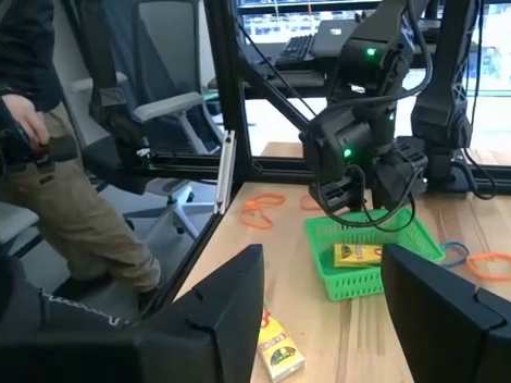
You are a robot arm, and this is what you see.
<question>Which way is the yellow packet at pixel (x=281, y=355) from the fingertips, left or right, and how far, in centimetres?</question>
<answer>Approximately 2.7 cm left.</answer>
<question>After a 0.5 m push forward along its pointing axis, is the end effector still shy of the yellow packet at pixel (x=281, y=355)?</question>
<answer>No.</answer>
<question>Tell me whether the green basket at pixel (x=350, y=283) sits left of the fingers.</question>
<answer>No.</answer>
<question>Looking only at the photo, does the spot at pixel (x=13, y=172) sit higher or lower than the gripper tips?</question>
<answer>The spot at pixel (x=13, y=172) is higher in the photo.</answer>
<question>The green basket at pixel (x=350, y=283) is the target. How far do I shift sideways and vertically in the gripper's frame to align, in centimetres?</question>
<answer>It's 5.4 cm right and 19.3 cm down in the gripper's frame.</answer>
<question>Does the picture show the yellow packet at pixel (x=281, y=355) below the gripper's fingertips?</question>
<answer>Yes.</answer>
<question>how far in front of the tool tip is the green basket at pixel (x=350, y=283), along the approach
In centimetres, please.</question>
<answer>26.3 cm along the approach axis.</answer>
